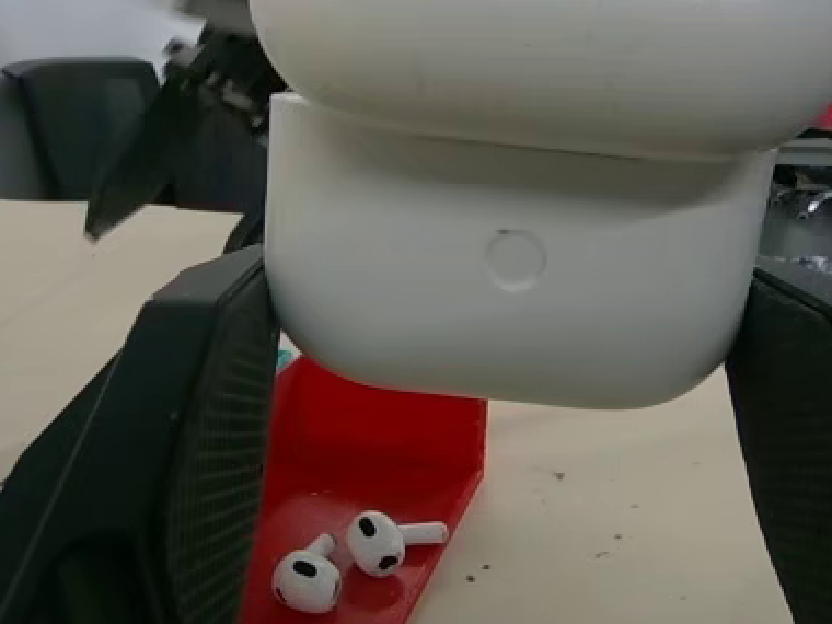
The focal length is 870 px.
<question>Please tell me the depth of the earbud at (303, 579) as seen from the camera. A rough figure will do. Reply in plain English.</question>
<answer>The earbud at (303, 579) is at a depth of 23 cm.</answer>
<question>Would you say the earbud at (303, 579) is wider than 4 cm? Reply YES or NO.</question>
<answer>NO</answer>
